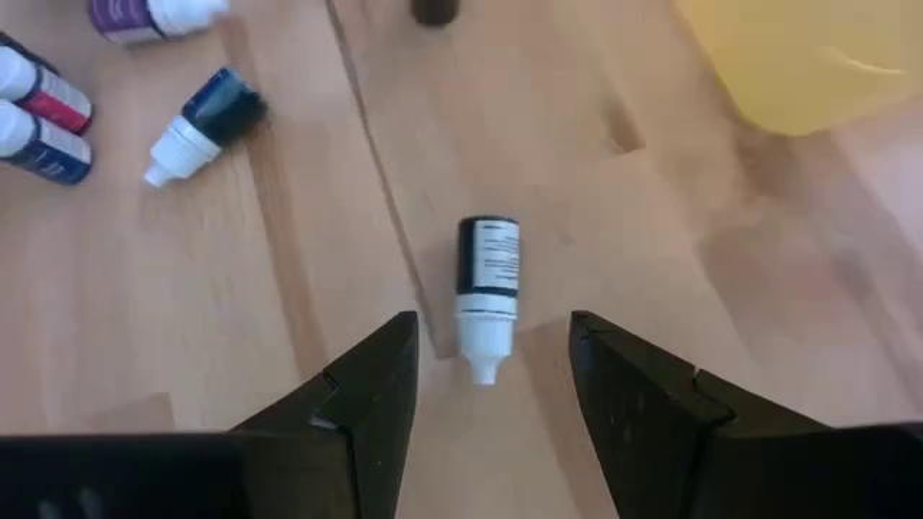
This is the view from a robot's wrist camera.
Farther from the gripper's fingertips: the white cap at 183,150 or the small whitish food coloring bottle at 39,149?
The small whitish food coloring bottle
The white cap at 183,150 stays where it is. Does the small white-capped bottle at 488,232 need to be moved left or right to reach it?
Left
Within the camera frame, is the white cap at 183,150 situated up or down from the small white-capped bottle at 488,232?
Up
